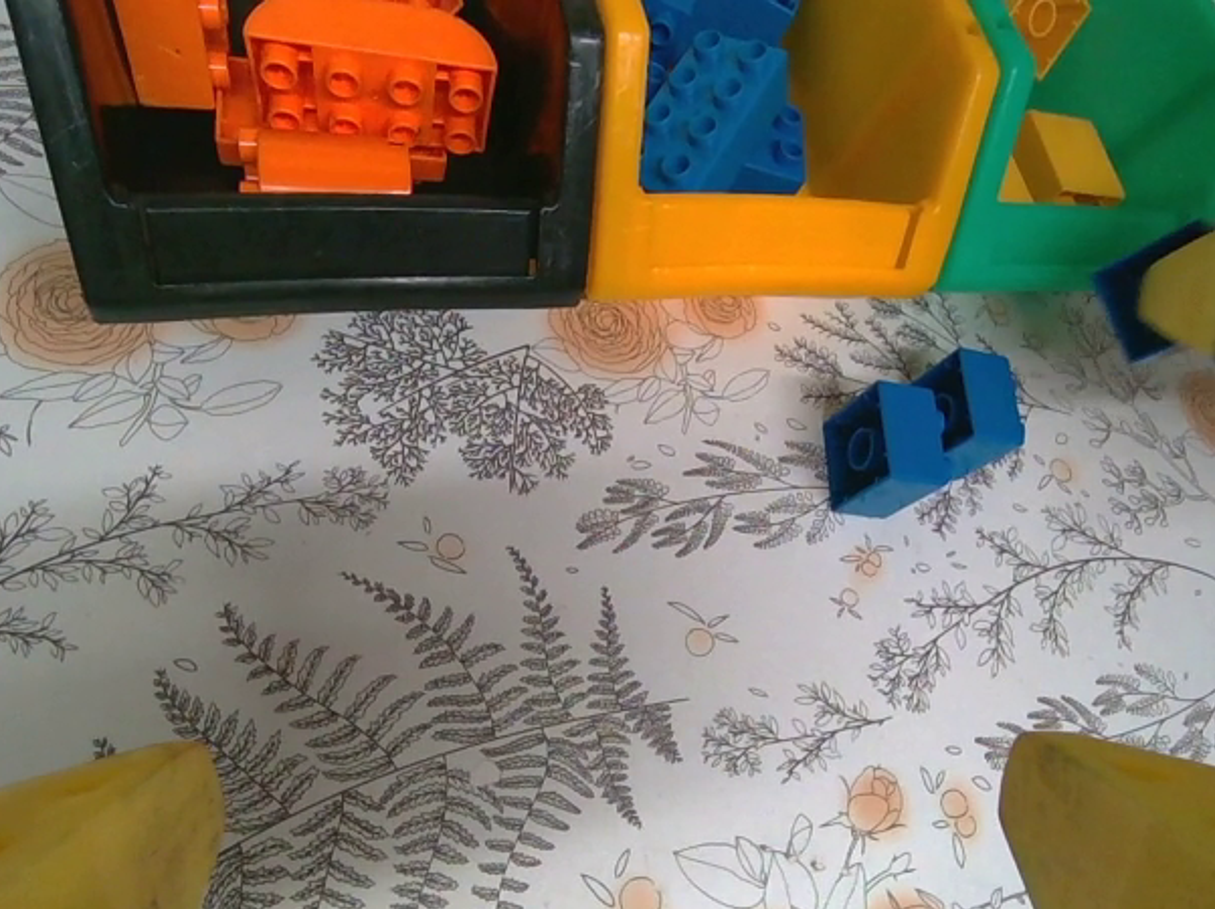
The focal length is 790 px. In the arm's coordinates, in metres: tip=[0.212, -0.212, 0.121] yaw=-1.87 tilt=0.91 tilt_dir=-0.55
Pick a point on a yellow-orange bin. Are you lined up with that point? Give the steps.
Yellow-orange bin: at (892, 75)
Going straight down, the gripper lands at: (469, 804)
Offset right in the picture ≈ 0.113 m
Offset up in the picture ≈ 0.214 m
Picture right, in the arm's axes = (cos(yaw), sin(yaw)) = (cos(-1.87), sin(-1.87)) = (-0.295, -0.956)
Picture up, in the arm's axes = (-sin(yaw), cos(yaw)) = (0.956, -0.295)
Move = offset right · picture right + offset up · picture up = 0.113 · (-0.295, -0.956) + 0.214 · (0.956, -0.295) = (0.171, -0.171) m
Goal = tip + move = (0.212, -0.212) + (0.171, -0.171) = (0.383, -0.383) m
Length of the move = √(0.171² + (-0.171)²) = 0.242 m
Lined up (within 0.02 m)? 0.242 ≥ 0.02, so no
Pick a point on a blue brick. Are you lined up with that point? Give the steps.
Blue brick: at (716, 102)
Going straight down, the gripper lands at: (469, 804)
Offset right in the picture ≈ 0.058 m
Offset up in the picture ≈ 0.200 m
Picture right, in the arm's axes = (cos(yaw), sin(yaw)) = (cos(-1.87), sin(-1.87)) = (-0.295, -0.956)
Picture up, in the arm's axes = (-sin(yaw), cos(yaw)) = (0.956, -0.295)
Move = offset right · picture right + offset up · picture up = 0.058 · (-0.295, -0.956) + 0.200 · (0.956, -0.295) = (0.174, -0.114) m
Goal = tip + move = (0.212, -0.212) + (0.174, -0.114) = (0.386, -0.326) m
Length of the move = √(0.174² + (-0.114)²) = 0.208 m
Lined up (within 0.02 m)? 0.208 ≥ 0.02, so no
